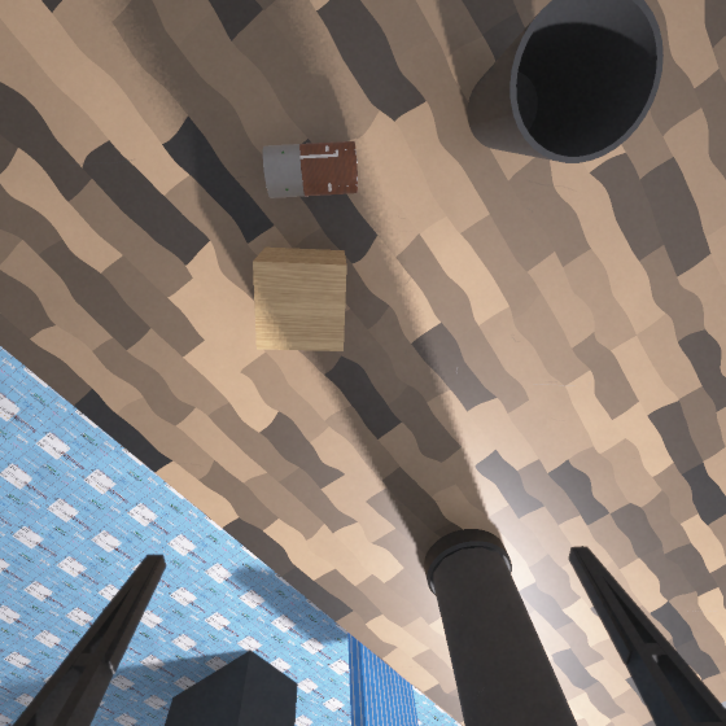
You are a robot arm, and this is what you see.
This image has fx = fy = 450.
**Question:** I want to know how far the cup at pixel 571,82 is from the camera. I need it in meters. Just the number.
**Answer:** 0.272

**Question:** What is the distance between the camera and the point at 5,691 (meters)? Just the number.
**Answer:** 1.701

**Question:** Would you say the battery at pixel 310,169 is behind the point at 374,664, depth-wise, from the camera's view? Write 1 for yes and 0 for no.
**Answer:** 0

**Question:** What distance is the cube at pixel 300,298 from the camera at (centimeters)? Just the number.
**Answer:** 29.7

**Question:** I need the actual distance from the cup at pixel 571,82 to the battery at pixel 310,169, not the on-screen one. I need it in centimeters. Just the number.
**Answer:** 16.8

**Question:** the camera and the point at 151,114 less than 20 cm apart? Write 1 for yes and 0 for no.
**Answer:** 0

